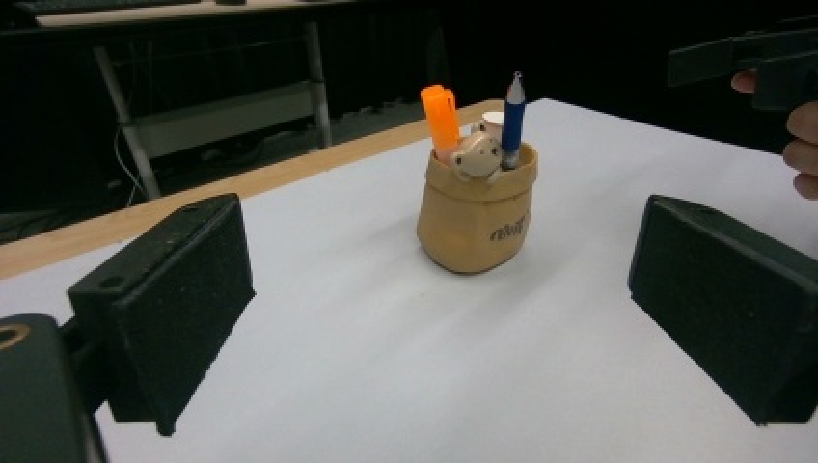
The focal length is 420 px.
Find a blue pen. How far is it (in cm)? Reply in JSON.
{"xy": [516, 97], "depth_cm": 22.7}
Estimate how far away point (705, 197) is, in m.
0.391
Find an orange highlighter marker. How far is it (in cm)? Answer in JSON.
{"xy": [435, 95], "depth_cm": 26.4}
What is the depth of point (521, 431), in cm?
20.4
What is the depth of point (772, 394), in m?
0.064
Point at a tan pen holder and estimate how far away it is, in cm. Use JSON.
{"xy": [475, 209], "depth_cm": 27.6}
